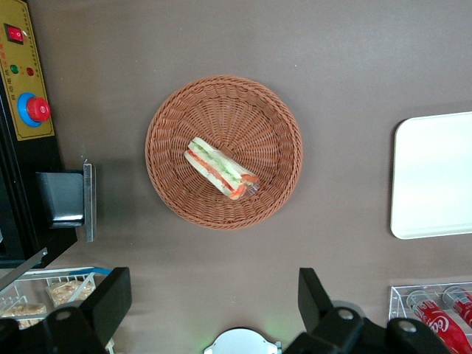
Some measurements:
fingertip plane to the sandwich = 34.2 centimetres
Image vertical correction to aim the jaws at the sandwich = Up
